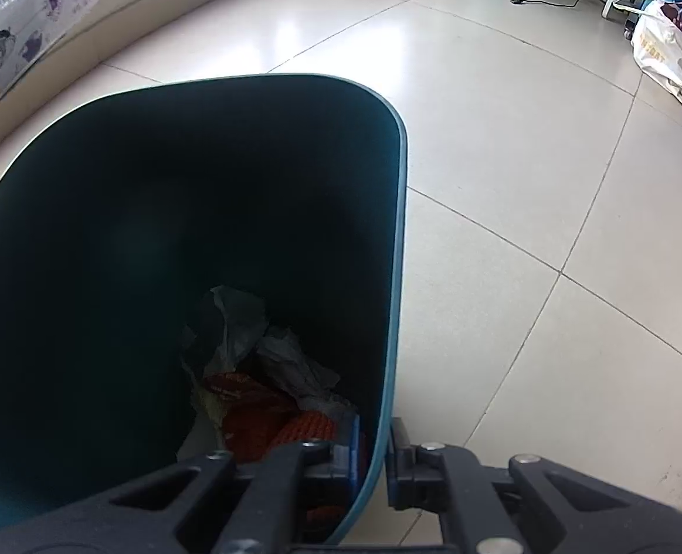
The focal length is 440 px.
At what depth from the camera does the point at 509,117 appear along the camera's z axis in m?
0.66

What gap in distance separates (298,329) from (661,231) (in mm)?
549

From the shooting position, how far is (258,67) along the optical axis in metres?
0.76

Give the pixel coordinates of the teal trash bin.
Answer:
[397, 228]

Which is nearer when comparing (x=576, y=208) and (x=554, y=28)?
(x=576, y=208)

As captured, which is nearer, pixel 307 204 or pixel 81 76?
pixel 307 204

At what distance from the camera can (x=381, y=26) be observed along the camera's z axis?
0.85 m

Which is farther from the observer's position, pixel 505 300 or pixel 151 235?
pixel 505 300

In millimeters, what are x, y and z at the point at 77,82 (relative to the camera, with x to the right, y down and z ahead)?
(-634, -474, 828)

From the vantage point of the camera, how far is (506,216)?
539 mm

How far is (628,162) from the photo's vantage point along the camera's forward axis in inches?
23.88

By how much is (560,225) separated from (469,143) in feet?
0.62

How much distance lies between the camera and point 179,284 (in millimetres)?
340

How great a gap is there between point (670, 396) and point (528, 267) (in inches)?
9.48

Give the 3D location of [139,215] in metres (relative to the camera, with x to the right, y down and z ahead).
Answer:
(-0.133, -0.043, 0.266)

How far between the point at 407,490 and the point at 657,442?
45.0 centimetres

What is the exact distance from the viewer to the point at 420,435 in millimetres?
394

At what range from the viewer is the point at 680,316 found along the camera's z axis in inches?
17.58
